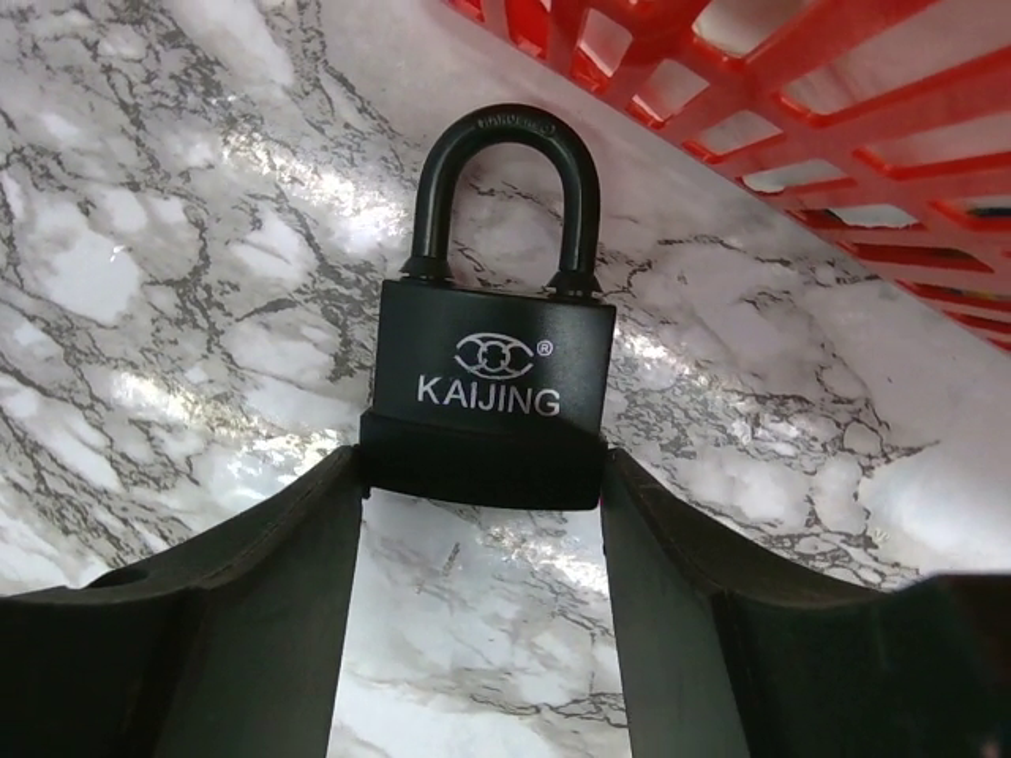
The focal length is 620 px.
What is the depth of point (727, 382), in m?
0.167
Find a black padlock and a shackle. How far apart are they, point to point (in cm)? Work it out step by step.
Black padlock: pixel (490, 382), depth: about 13.9 cm
Shackle: pixel (511, 122), depth: about 13.8 cm
Offset across the image: about 5.9 cm
Depth offset = 13.9 - 13.8 = 0.1 cm
Total distance = sqrt(offset across the image^2 + depth offset^2) = sqrt(5.9^2 + 0.1^2) = 5.9 cm
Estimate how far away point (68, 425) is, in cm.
15.7
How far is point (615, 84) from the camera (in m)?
0.136
